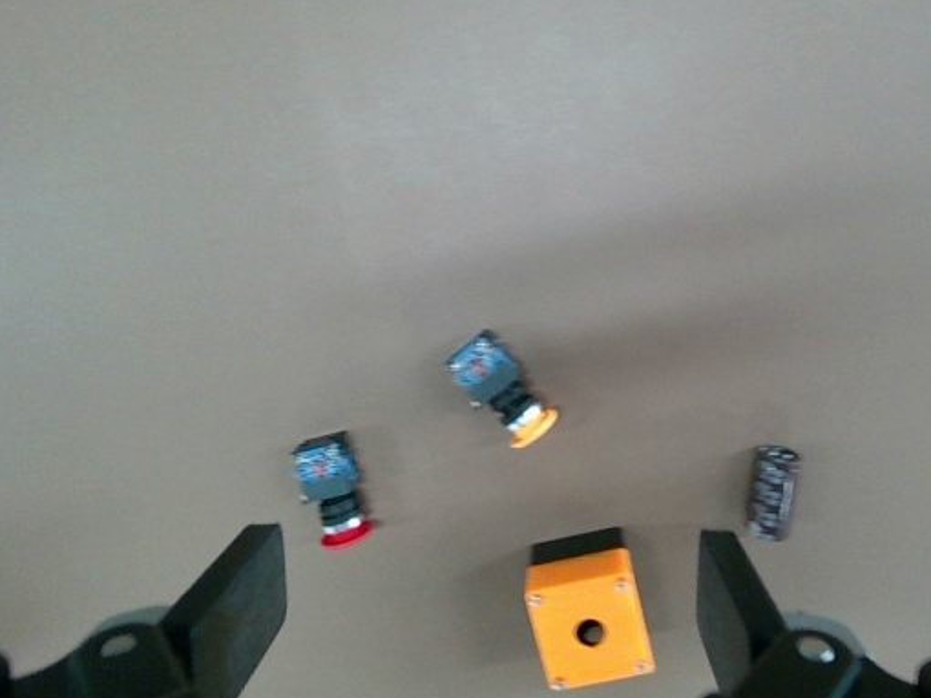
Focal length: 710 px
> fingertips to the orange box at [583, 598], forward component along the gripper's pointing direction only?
0.29 m
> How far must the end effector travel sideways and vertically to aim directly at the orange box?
Right 0.04 m and down 0.18 m
